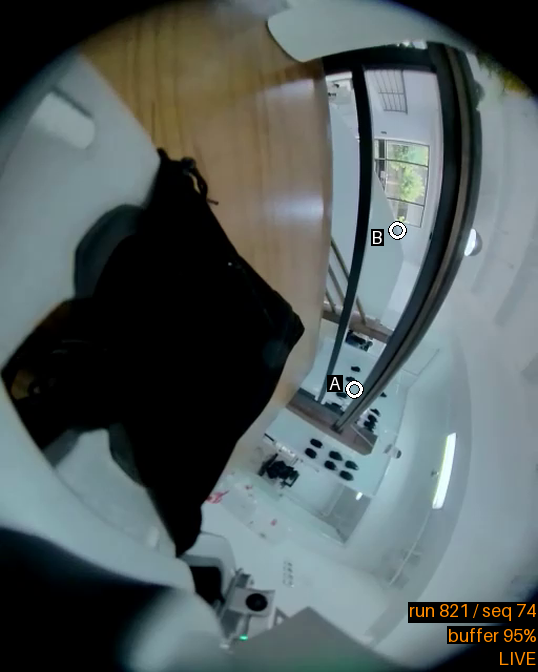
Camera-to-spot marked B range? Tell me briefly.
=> I'd estimate 1.109m.
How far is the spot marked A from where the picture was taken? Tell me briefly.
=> It's about 3.138m away.
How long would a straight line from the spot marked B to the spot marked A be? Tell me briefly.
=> Approximately 2.984m.
